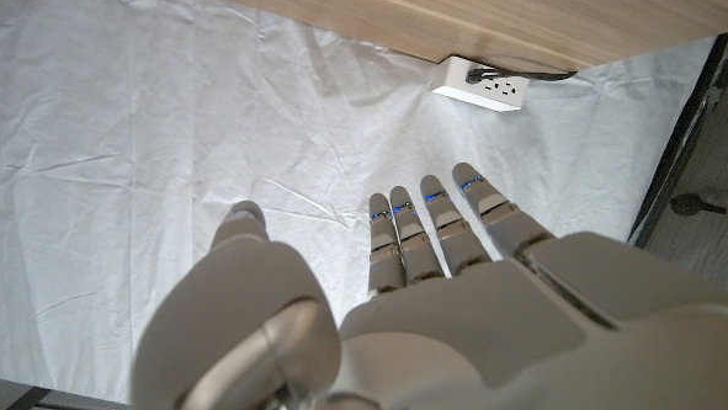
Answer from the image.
What depth does the camera see the white power strip at? I need it in cm. No need to be exact. Number only.
Answer:
45
